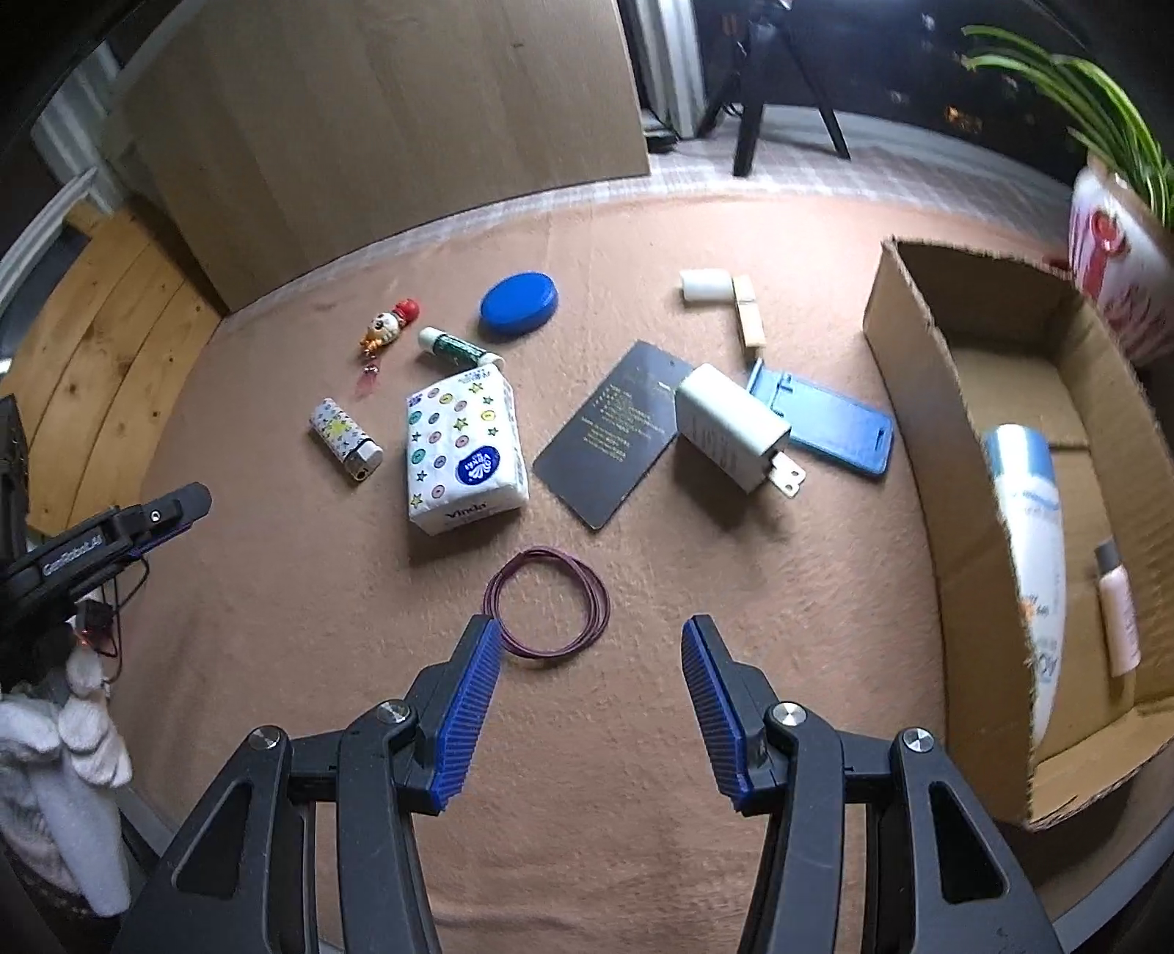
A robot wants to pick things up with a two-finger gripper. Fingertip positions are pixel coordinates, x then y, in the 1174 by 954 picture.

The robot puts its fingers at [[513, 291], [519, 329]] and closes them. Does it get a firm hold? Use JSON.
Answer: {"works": false, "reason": "too_narrow"}

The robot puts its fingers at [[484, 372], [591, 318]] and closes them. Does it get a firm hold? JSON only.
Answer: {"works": false, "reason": "misses"}

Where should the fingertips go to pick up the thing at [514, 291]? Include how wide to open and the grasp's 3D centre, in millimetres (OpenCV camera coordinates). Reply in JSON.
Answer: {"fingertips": [[471, 330], [572, 286]], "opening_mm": 70, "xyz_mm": [-43, -126, 264]}

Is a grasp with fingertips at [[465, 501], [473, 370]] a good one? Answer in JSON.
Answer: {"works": false, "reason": "finger_hits_object"}

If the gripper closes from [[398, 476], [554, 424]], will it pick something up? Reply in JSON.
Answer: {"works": true}

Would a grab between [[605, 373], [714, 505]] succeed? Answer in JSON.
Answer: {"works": false, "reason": "slips"}

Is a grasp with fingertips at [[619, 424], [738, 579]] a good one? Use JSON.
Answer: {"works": false, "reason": "misses"}

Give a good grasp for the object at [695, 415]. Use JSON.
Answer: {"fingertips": [[661, 404], [815, 517]]}

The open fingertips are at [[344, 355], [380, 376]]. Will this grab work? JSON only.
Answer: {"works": false, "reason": "misses"}

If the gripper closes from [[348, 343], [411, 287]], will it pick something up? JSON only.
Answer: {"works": false, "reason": "misses"}

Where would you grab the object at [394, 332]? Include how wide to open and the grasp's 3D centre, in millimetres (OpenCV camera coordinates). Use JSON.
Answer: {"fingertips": [[359, 360], [429, 303]], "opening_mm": 65, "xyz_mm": [-140, -126, 285]}

